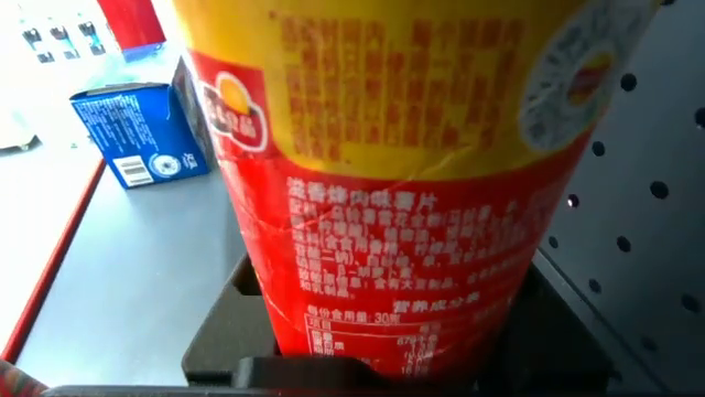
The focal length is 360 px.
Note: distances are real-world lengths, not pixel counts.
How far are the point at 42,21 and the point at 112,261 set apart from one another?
7.677 feet

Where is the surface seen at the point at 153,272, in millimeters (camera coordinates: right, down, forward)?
(-155, 58, 280)

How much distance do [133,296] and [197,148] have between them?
0.457 ft

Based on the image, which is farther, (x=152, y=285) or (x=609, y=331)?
(x=152, y=285)

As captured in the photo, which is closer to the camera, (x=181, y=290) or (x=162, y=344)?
(x=162, y=344)

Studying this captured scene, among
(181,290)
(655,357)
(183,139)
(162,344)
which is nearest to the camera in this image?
(655,357)

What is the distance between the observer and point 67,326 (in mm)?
249

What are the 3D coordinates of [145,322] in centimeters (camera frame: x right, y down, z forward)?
(-14.2, 8.6, 24.7)

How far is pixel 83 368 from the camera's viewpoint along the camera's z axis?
0.737 feet

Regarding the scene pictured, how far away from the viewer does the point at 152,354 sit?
0.751 feet

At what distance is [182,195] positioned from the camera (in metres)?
0.351

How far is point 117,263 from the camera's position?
291 mm

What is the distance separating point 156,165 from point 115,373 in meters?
0.186

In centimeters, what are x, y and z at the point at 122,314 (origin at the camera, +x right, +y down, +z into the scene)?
(-16.2, 8.2, 25.3)

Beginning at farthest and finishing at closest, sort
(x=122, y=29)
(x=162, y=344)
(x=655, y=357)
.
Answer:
1. (x=122, y=29)
2. (x=162, y=344)
3. (x=655, y=357)

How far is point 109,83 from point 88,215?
0.420ft

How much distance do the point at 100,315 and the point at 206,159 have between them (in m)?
0.160

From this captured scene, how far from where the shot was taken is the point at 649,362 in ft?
0.466

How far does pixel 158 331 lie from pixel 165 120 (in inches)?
6.88

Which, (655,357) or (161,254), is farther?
(161,254)

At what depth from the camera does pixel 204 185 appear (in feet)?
1.187

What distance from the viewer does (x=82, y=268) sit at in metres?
0.290

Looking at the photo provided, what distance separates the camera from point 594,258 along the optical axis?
15.6cm
